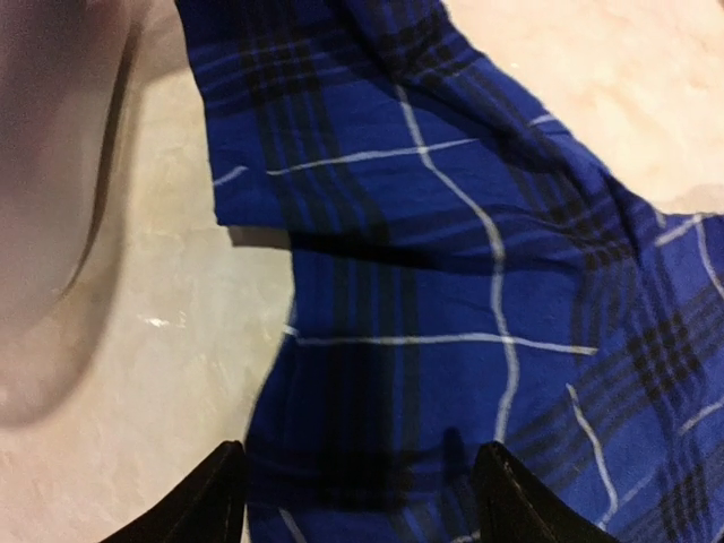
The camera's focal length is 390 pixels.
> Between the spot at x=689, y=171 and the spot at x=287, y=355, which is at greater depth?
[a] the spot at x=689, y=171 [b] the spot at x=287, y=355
a
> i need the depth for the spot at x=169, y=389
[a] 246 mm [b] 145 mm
b
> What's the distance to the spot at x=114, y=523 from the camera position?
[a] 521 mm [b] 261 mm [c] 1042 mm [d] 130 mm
d
